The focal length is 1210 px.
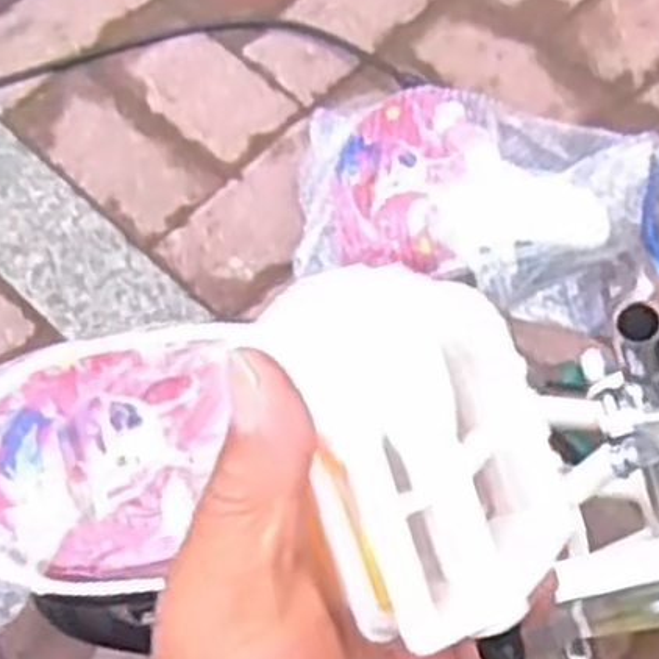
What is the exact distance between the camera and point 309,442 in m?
0.28

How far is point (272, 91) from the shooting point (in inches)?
44.15

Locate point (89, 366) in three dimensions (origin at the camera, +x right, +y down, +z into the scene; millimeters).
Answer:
(-117, 18, 589)

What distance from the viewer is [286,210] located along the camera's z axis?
1059 mm

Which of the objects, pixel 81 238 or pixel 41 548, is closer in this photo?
pixel 41 548

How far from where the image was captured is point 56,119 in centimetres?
112.5

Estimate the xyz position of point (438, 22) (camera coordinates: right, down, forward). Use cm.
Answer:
(10.1, -28.7, 114.4)

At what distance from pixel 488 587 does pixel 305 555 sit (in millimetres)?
52

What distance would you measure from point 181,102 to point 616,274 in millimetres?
424

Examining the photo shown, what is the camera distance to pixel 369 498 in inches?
11.38

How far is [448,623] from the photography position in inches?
12.08

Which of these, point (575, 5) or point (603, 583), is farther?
point (575, 5)

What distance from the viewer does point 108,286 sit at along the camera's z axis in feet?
3.40

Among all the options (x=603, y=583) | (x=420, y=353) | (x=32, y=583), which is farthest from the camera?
(x=603, y=583)

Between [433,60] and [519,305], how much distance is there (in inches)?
10.63

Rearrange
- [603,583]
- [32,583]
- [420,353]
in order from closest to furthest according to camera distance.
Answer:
[420,353] → [32,583] → [603,583]

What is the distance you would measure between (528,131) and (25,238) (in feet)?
1.46

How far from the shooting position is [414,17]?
1144mm

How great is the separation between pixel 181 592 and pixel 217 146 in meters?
0.85

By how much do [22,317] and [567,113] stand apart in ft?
1.69

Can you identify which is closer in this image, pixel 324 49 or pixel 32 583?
pixel 32 583

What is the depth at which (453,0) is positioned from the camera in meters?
1.16

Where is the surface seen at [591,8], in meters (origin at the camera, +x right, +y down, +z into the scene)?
(0.246, -0.302, 1.156)
